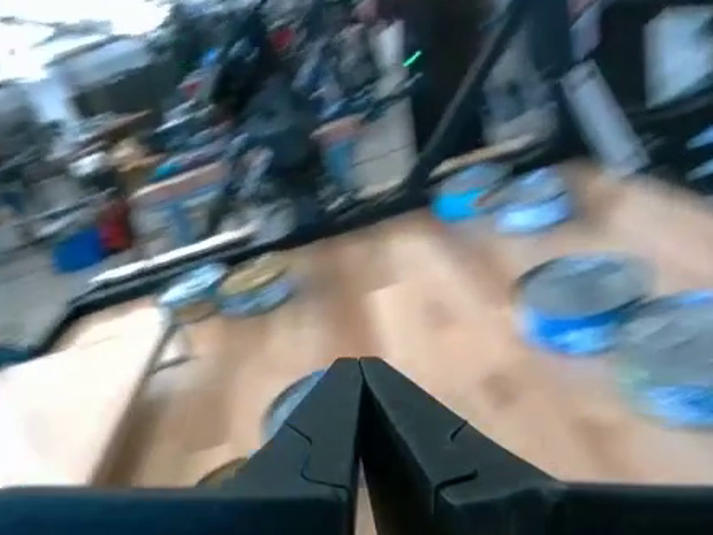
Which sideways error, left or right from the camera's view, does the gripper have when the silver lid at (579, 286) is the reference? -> left
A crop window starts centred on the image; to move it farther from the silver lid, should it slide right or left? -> left
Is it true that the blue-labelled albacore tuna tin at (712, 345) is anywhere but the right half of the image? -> no
